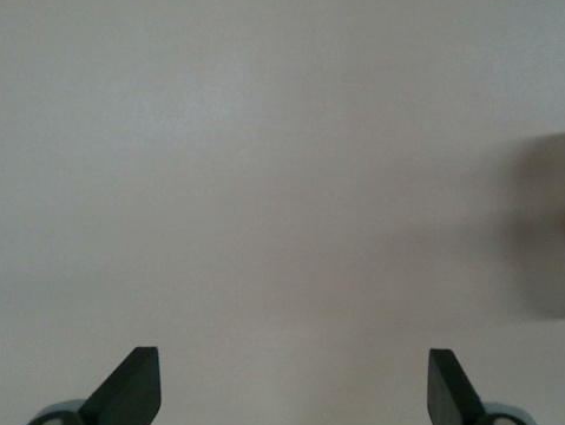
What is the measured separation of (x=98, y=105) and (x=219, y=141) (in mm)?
166

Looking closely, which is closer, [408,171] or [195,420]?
[408,171]

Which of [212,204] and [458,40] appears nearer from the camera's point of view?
[458,40]

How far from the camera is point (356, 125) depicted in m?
0.585

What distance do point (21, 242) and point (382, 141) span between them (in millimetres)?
516

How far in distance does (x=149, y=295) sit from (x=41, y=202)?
19.3cm

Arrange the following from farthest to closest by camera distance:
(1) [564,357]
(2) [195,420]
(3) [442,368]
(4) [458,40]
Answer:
(2) [195,420] → (1) [564,357] → (4) [458,40] → (3) [442,368]

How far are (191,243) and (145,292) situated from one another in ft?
0.322

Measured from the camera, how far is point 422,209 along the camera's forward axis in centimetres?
59.6

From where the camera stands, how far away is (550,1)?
0.529 m

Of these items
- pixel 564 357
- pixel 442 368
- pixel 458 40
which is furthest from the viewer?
pixel 564 357

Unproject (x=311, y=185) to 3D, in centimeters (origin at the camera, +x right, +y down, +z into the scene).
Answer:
(4.0, -3.6, 60.7)

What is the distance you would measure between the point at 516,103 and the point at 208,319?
506 millimetres

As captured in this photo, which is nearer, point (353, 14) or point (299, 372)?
point (353, 14)

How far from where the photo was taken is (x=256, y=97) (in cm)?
59.2

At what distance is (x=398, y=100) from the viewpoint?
573 millimetres

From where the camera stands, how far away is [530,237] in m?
0.585

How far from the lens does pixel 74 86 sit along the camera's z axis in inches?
24.24

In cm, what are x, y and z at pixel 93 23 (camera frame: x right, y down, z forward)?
(-24.0, -24.3, 59.8)

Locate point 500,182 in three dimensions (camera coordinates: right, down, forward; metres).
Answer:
(0.287, -0.040, 0.577)

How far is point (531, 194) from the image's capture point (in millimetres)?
574

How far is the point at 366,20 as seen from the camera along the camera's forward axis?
1.835 feet

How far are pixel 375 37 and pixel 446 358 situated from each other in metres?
0.505
